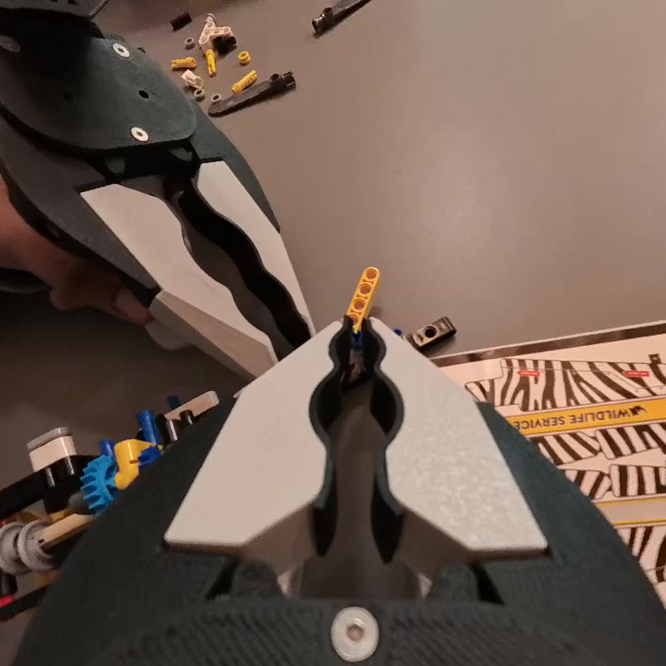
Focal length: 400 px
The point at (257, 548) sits 0.063 meters from the camera.
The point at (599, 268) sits 0.174 meters from the camera.
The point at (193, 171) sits 0.184 meters from the camera.
